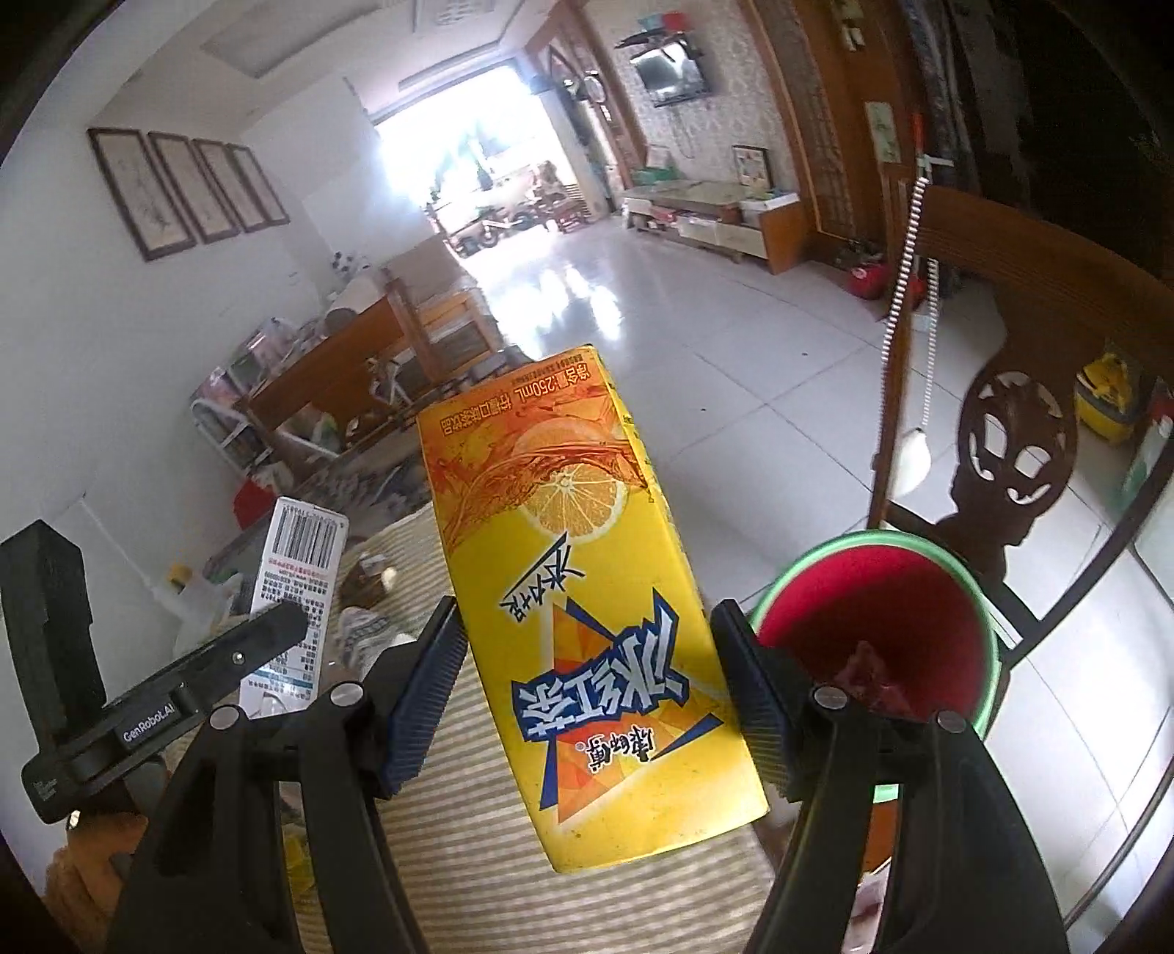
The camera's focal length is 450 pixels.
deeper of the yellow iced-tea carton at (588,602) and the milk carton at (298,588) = milk carton
